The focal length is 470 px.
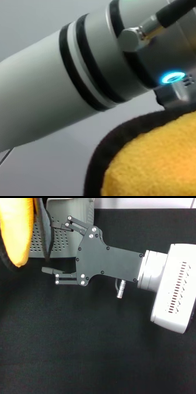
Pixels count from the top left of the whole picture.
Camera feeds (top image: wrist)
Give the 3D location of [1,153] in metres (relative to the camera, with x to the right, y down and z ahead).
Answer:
(-0.124, 0.072, 0.615)

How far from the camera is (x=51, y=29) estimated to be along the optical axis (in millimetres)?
596

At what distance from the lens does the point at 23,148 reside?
0.620m

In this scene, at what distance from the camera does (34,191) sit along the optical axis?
0.635 meters

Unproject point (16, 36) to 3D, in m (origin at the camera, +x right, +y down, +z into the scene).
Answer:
(-0.103, -0.078, 0.588)

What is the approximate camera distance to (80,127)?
24.87 inches

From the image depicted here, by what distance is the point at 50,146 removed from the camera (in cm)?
62.8

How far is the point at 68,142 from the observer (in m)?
0.632

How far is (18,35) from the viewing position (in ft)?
1.931

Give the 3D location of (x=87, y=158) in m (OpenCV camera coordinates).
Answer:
(-0.014, 0.082, 0.642)

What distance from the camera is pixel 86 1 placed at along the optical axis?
1.961 feet

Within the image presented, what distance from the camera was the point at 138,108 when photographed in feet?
2.111
